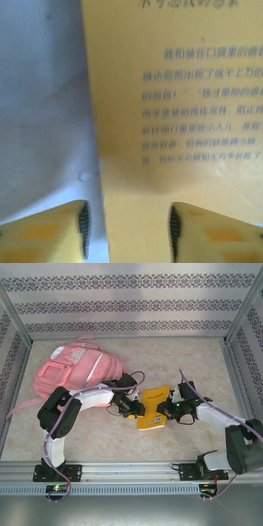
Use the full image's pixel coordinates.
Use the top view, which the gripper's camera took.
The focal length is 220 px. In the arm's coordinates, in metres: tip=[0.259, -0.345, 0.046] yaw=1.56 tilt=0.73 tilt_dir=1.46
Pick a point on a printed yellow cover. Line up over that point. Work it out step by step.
Printed yellow cover: at (203, 109)
Where the gripper would land: (120, 199)
Error right in the image ≈ 0.028 m
Error up in the image ≈ 0.042 m
Image right, in the arm's axes = (cos(yaw), sin(yaw)) = (cos(1.56), sin(1.56)) = (0.011, 1.000)
Image up, in the arm's axes = (-sin(yaw), cos(yaw)) = (-1.000, 0.011)
Move = error right · image right + error up · image up = 0.028 · (0.011, 1.000) + 0.042 · (-1.000, 0.011) = (-0.042, 0.028) m
Goal = tip + move = (0.259, -0.345) + (-0.042, 0.028) = (0.217, -0.317) m
Length of the move = √((-0.042)² + 0.028²) = 0.050 m
Lined up before the move (within 0.02 m)? 0.050 ≥ 0.02, so no
